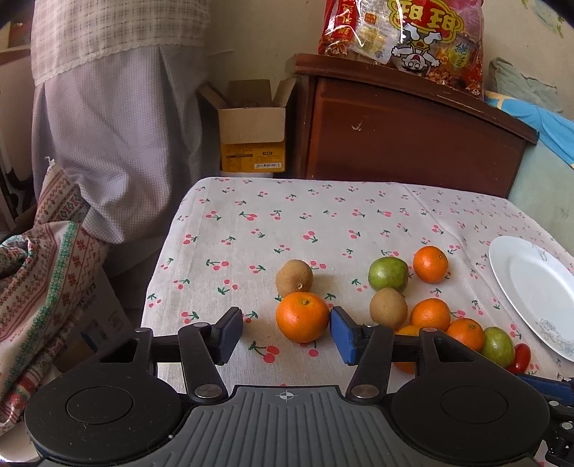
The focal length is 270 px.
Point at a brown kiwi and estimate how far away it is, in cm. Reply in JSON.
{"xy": [296, 274], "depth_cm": 17.8}
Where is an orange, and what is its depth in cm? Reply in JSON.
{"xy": [301, 315], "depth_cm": 14.6}
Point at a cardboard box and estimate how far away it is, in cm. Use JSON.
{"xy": [252, 119], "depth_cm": 44.8}
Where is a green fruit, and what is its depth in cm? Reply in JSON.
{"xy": [389, 271], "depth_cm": 18.7}
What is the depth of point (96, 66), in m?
0.25
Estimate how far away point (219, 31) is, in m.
0.54
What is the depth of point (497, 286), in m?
0.21
